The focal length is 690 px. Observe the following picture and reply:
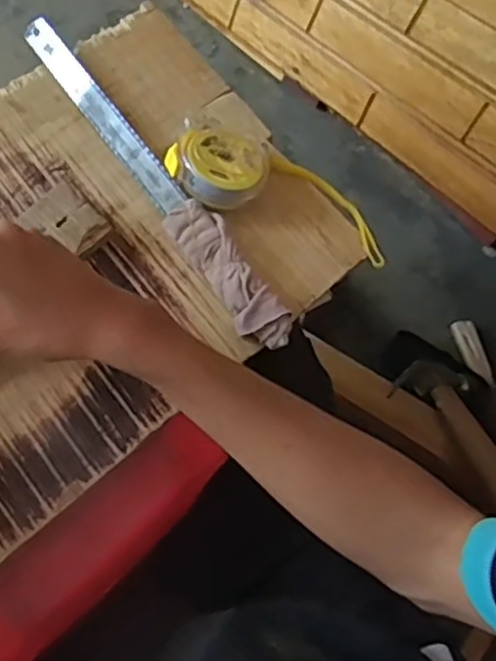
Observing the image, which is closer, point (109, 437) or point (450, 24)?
point (109, 437)

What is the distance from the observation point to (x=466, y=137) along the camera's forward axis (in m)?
0.651

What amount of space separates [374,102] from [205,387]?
17.93 inches

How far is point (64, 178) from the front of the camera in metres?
0.478

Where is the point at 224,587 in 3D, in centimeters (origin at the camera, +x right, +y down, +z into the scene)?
(-1.9, 16.2, 45.3)

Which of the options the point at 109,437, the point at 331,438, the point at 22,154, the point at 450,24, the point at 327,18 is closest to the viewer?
the point at 331,438

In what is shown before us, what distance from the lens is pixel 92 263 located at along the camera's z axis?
461 millimetres

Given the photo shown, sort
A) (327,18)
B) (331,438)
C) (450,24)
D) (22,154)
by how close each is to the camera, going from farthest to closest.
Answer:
(327,18), (450,24), (22,154), (331,438)

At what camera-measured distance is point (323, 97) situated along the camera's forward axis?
73.4cm

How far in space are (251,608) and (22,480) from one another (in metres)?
0.157

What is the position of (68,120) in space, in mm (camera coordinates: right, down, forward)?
(-135, -157, 495)

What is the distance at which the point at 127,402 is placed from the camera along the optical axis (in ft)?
1.426

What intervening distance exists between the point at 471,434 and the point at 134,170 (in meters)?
0.422

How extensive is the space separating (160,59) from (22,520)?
1.190ft

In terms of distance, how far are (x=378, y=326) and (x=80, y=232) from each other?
46.3cm

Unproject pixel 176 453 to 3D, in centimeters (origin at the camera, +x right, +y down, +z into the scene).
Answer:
(-4.8, 7.6, 44.2)

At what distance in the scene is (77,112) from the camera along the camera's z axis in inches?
19.55

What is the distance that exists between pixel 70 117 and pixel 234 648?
0.369m

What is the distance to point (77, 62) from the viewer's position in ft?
1.647

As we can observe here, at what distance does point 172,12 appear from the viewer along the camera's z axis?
1043mm

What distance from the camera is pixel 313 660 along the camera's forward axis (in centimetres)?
38.9

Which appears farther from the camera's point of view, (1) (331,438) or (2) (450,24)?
(2) (450,24)
